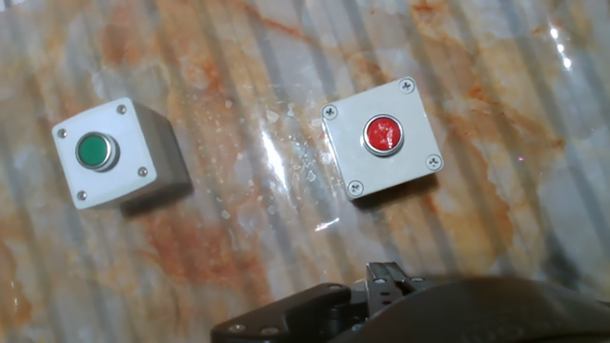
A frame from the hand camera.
**Question:** Which side of the small red button located at (384, 134) needs a block so the small green button located at (91, 149) can't slide sideways into it, left or right, from the camera's view?
**Answer:** left

**Question:** Would moving the gripper rightward in the image take it from the small green button located at (91, 149) toward the small red button located at (384, 134)?
**Answer:** yes

